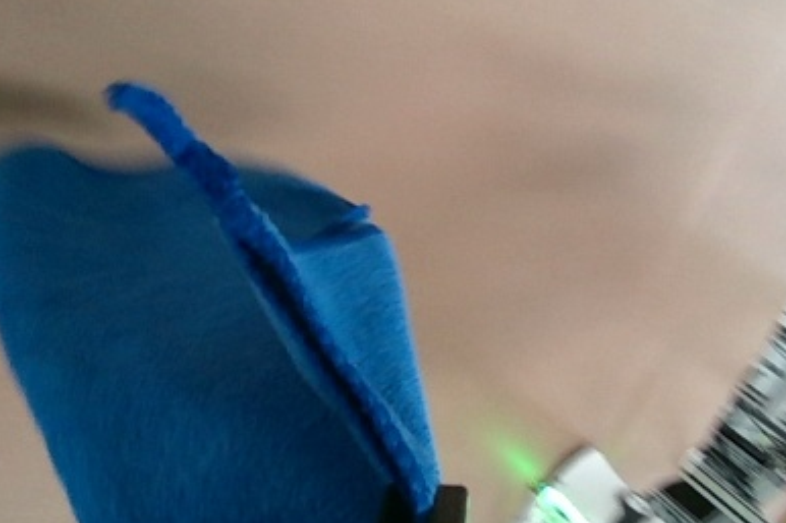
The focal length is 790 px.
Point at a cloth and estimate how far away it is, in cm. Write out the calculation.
Position in the image: (202, 316)
Endpoints: (30, 409), (395, 270)
Size in the image = sqrt((395 - 30)^2 + (409 - 270)^2) = 391 px
Real size ≈ 9.8 cm
Distance from the camera = focal length * real size / size in the image = 790 * 9.8 / 391 = 19.8 cm
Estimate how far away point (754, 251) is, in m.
1.318
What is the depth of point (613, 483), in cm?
125.6
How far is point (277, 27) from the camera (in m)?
0.461
